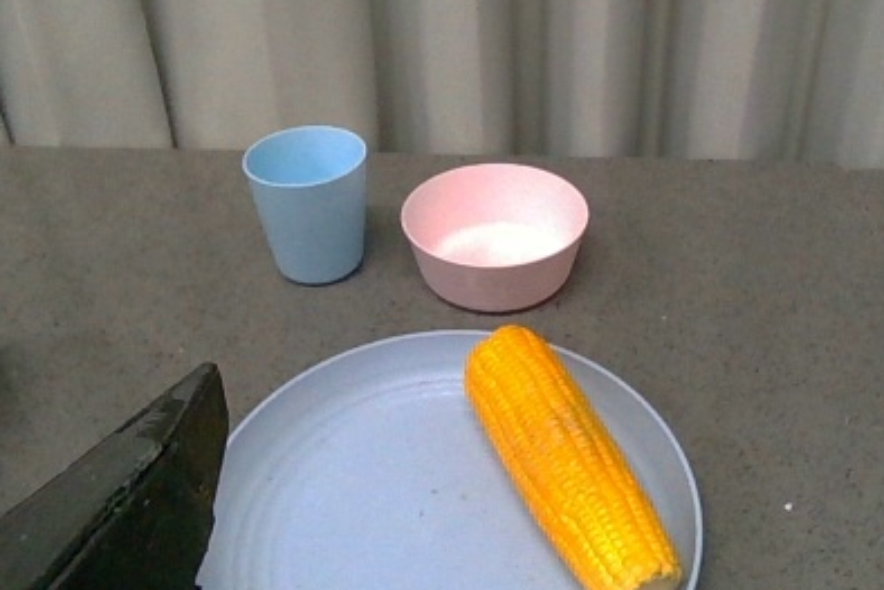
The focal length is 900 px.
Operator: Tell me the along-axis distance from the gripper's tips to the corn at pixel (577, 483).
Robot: Still 19.1 cm.
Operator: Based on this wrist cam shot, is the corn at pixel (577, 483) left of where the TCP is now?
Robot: No.
